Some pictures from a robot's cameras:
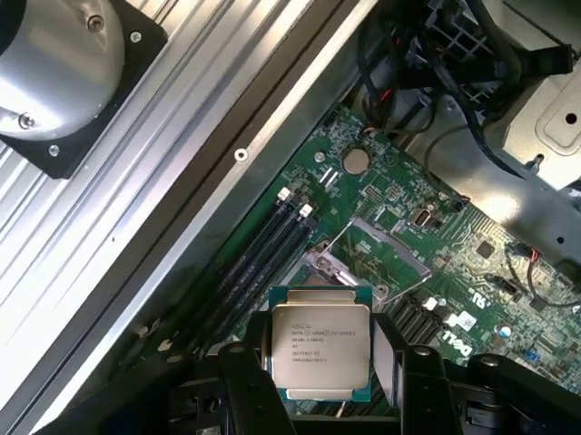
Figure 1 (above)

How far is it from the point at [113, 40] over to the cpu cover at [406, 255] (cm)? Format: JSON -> {"estimate_cm": 28.6}
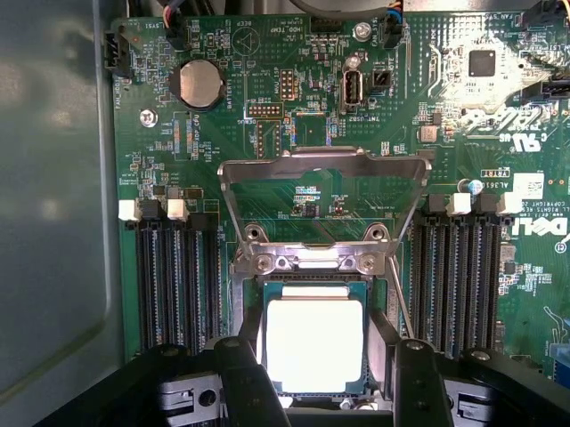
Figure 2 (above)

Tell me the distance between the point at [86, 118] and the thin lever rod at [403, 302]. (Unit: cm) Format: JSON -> {"estimate_cm": 15.5}
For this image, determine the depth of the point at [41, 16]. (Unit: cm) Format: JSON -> {"estimate_cm": 11.6}
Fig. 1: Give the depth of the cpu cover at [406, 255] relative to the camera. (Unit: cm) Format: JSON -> {"estimate_cm": 27.6}
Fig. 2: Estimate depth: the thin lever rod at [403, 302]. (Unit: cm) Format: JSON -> {"estimate_cm": 15.5}
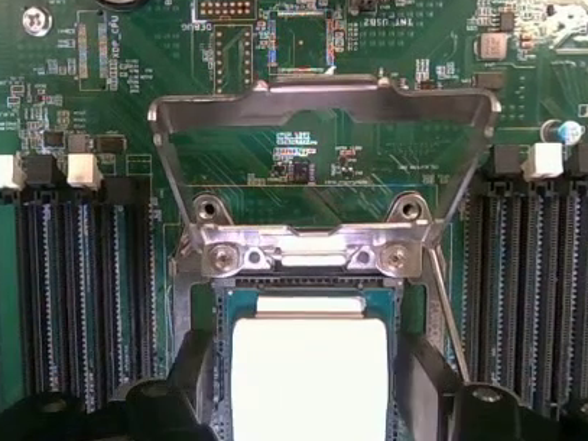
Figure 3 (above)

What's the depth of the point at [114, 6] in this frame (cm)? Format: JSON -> {"estimate_cm": 14.5}
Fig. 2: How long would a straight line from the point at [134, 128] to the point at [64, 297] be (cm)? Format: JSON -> {"estimate_cm": 7.7}
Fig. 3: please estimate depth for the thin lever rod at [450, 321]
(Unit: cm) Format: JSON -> {"estimate_cm": 16.1}
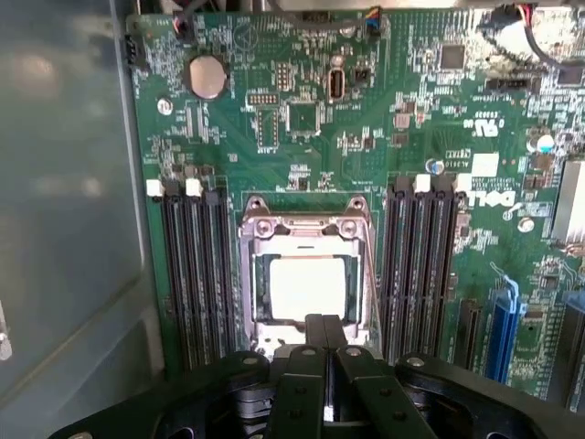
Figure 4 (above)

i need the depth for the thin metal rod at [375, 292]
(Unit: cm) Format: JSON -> {"estimate_cm": 20.7}
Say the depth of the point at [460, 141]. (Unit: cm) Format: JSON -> {"estimate_cm": 18.5}
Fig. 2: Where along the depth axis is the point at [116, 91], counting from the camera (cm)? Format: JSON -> {"estimate_cm": 15.5}
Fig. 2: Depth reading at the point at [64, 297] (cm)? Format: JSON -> {"estimate_cm": 12.8}
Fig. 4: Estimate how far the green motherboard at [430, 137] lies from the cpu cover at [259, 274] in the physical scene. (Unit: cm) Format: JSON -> {"estimate_cm": 11.8}
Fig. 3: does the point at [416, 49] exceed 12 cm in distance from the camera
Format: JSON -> {"estimate": true}
